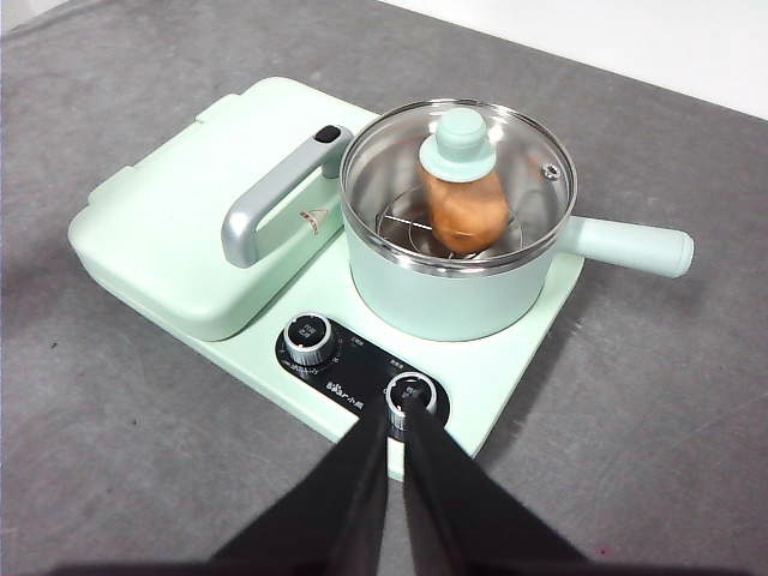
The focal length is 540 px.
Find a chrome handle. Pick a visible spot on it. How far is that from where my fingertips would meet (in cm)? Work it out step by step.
Where the fingertips would meet: at (397, 416), depth ≈ 12.3 cm
Chrome handle: at (324, 149), depth ≈ 40.9 cm
Ahead = object depth - fingertip depth = 40.9 - 12.3 = 28.6 cm
Right of the fingertips ≈ -5.3 cm
Down from the fingertips ≈ -13.3 cm
Distance = √(ahead² + right² + down²) = √(28.6² + (-5.3)² + (-13.3)²) = 32.0 cm
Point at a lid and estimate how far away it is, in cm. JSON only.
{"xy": [385, 204], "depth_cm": 41.3}
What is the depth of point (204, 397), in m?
0.43
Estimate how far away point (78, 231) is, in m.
0.41
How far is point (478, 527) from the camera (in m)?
0.07
